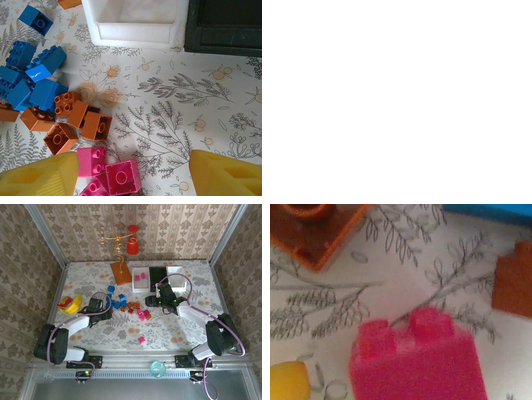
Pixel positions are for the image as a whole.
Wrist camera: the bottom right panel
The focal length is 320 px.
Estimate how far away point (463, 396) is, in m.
0.08
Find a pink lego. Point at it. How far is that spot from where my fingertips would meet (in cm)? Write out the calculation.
Where the fingertips would meet: at (428, 374), depth ≈ 9.4 cm
Pink lego: at (415, 381), depth ≈ 7.6 cm
Forward = object depth - fingertip depth = 7.6 - 9.4 = -1.8 cm
Right of the fingertips ≈ -0.3 cm
Down from the fingertips ≈ -0.5 cm
Straight-line distance = sqrt(forward^2 + right^2 + down^2) = sqrt((-1.8)^2 + (-0.3)^2 + (-0.5)^2) = 1.9 cm
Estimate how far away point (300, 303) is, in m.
0.10
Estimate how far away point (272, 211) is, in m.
0.10
